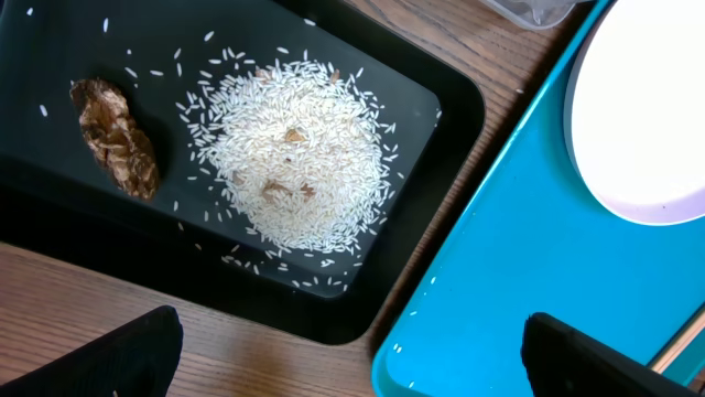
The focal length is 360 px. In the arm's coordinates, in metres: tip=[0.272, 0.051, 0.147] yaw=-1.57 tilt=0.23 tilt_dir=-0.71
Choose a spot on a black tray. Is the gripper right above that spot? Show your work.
Black tray: at (72, 218)
Where the gripper would land: (318, 189)
Offset right in the image ≈ -0.151 m
Offset up in the image ≈ -0.015 m
Image right, in the arm's axes = (cos(yaw), sin(yaw)) = (cos(-1.57), sin(-1.57)) = (0.001, -1.000)
Image up, in the arm's axes = (-sin(yaw), cos(yaw)) = (1.000, 0.001)
Move = offset right × image right + offset up × image up = -0.151 × (0.001, -1.000) + (-0.015) × (1.000, 0.001) = (-0.015, 0.151) m
New position = tip + move = (0.272, 0.051) + (-0.015, 0.151) = (0.257, 0.202) m
Distance to move = √((-0.015)² + 0.151²) = 0.152 m
Lined up (within 0.02 m)? 0.152 ≥ 0.02, so no
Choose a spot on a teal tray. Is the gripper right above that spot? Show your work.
Teal tray: at (540, 254)
Where the gripper would land: (318, 189)
Offset right in the image ≈ 0.176 m
Offset up in the image ≈ -0.059 m
Image right, in the arm's axes = (cos(yaw), sin(yaw)) = (cos(-1.57), sin(-1.57)) = (0.001, -1.000)
Image up, in the arm's axes = (-sin(yaw), cos(yaw)) = (1.000, 0.001)
Move = offset right × image right + offset up × image up = 0.176 × (0.001, -1.000) + (-0.059) × (1.000, 0.001) = (-0.059, -0.176) m
New position = tip + move = (0.272, 0.051) + (-0.059, -0.176) = (0.213, -0.125) m
Distance to move = √((-0.059)² + (-0.176)²) = 0.186 m
Lined up (within 0.02 m)? 0.186 ≥ 0.02, so no
